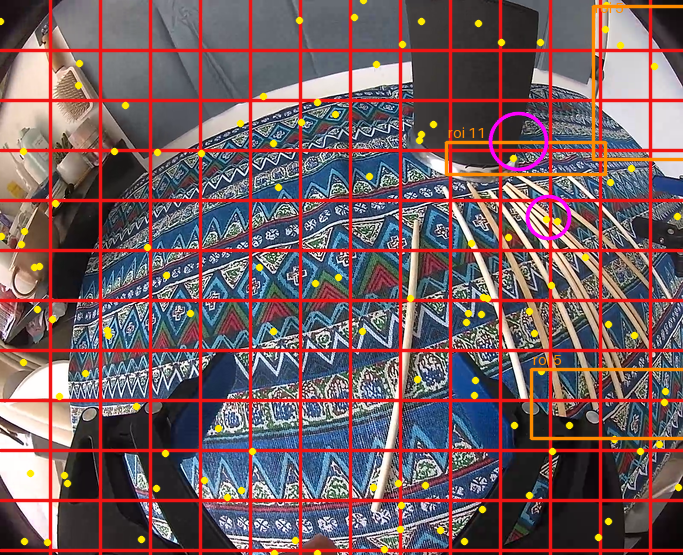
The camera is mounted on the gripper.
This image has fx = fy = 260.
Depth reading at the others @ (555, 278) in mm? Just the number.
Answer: 147
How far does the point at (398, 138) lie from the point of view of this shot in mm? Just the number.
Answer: 245
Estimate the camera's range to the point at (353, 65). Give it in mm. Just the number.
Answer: 357
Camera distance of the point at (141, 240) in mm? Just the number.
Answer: 247
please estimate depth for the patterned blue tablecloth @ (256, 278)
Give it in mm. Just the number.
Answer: 189
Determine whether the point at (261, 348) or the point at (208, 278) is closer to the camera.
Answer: point at (261, 348)
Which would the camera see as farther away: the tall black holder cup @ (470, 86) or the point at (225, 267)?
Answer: point at (225, 267)
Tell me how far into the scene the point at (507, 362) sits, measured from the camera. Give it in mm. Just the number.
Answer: 131
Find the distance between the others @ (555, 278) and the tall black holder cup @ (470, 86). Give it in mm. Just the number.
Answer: 153
